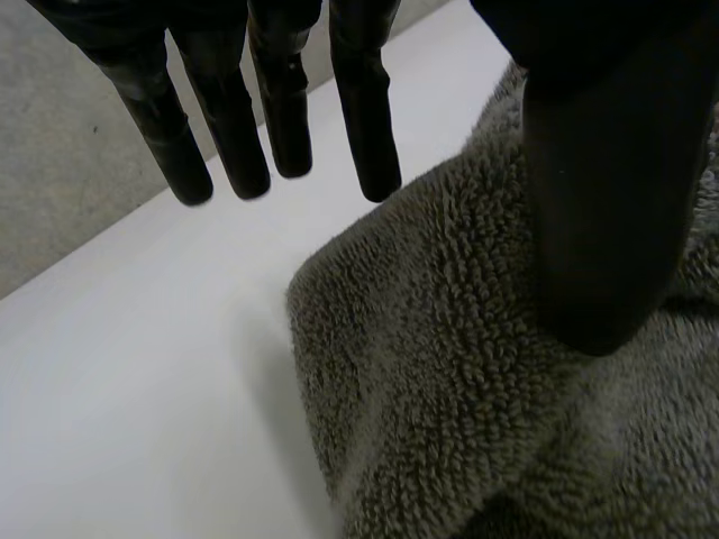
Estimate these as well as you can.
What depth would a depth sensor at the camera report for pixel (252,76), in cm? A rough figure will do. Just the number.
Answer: 57
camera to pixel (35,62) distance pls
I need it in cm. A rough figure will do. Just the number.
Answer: 46
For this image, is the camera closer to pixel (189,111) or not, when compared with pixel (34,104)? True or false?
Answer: False.
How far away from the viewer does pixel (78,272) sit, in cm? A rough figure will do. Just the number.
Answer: 46
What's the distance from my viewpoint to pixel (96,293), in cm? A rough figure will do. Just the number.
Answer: 40
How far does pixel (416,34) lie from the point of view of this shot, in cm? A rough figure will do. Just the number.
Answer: 60
